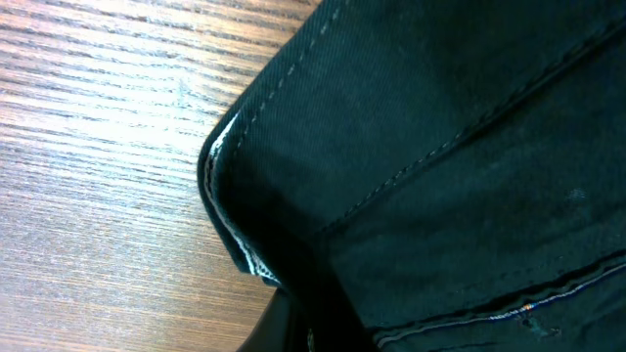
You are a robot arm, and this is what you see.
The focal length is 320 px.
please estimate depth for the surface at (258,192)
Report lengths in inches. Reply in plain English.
Estimated at 3.0 inches.
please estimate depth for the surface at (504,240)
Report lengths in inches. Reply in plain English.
Estimated at 3.3 inches.
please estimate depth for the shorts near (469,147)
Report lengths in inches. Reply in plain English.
Estimated at 2.7 inches.
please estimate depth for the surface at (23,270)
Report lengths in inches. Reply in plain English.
Estimated at 4.5 inches.
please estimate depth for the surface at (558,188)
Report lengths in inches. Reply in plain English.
Estimated at 2.9 inches.
